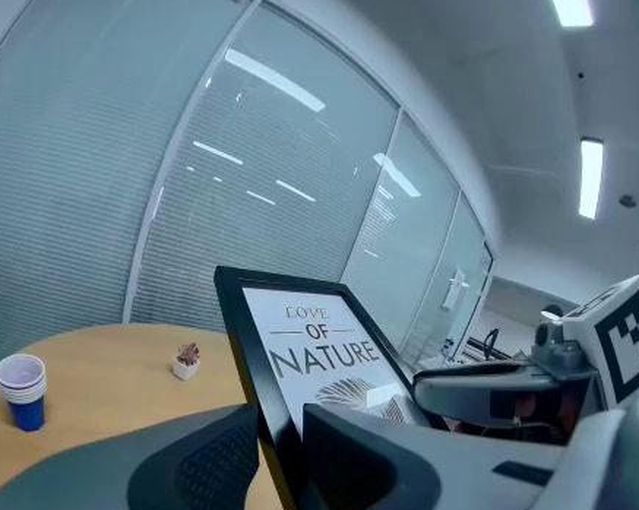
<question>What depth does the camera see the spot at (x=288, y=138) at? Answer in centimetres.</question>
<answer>~108.1 cm</answer>
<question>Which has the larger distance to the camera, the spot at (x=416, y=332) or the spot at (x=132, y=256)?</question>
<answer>the spot at (x=416, y=332)</answer>
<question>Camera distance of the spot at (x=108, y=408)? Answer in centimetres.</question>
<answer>~22.0 cm</answer>
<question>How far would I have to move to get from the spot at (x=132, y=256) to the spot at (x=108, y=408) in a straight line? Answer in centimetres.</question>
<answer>~72.3 cm</answer>
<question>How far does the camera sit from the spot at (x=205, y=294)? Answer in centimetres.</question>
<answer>~95.4 cm</answer>
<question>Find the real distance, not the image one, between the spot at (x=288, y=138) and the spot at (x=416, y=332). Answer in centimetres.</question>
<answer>~209.3 cm</answer>
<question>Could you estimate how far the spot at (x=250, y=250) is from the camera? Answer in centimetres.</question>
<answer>~105.9 cm</answer>
